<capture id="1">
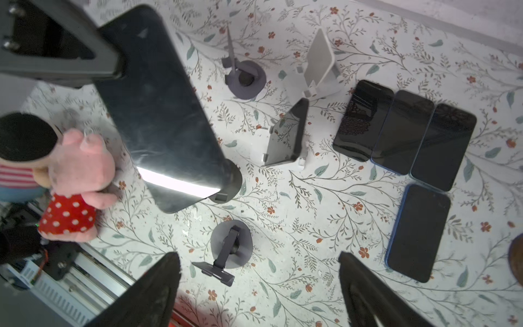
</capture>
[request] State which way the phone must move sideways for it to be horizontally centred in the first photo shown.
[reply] left
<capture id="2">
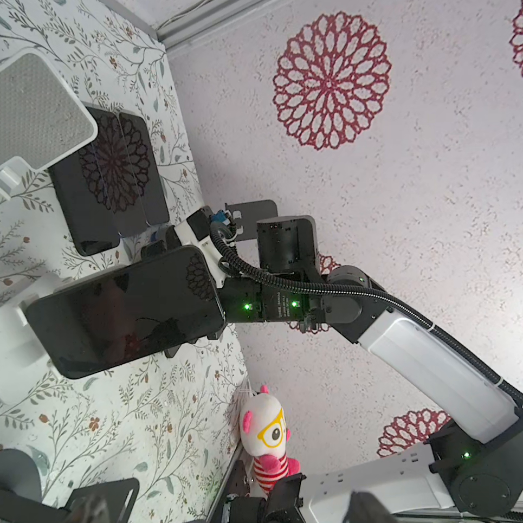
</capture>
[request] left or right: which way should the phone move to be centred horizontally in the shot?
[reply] right
